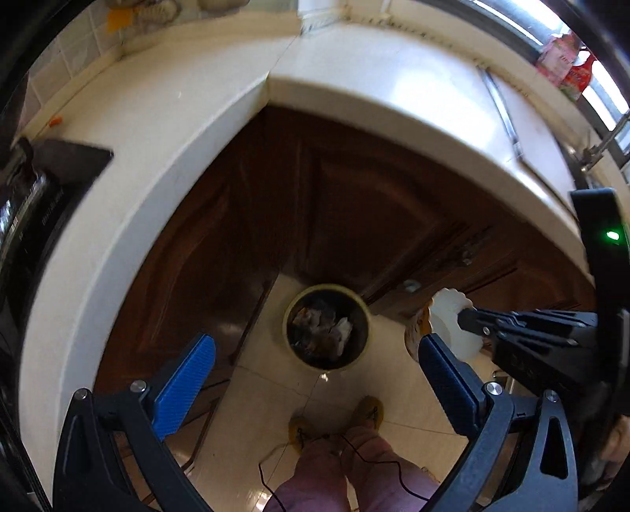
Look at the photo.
> i need the depth for the point at 249,429
I need it in cm. Tell me briefly.
About 70.2 centimeters from the camera.
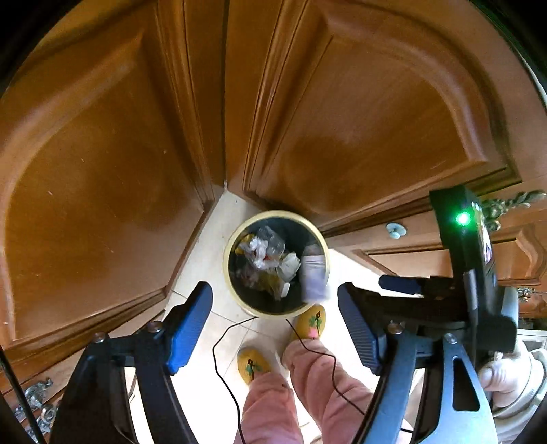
> i need the depth for the point at 429,139
I need it in cm. Tell me briefly.
About 15.4 centimeters from the camera.
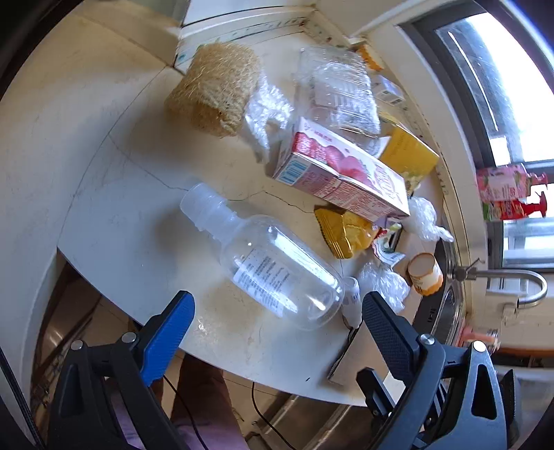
> i need the depth for the point at 195,178
I need it in cm. Tell me briefly.
About 15.3 centimeters from the camera.
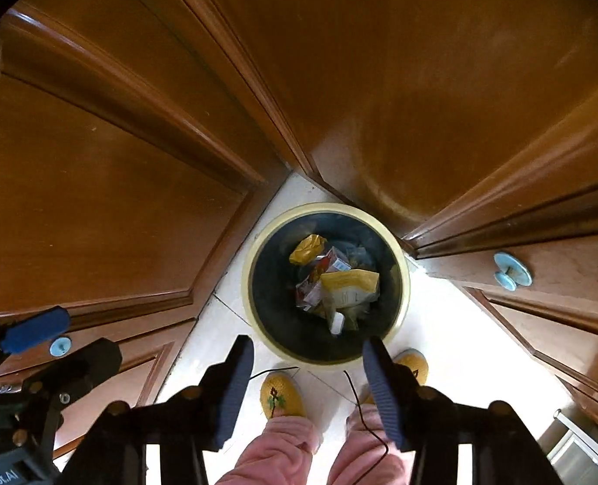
> i need the depth for the point at 197,331
I need it in cm. Tell me briefly.
About 65.9 centimeters from the camera.
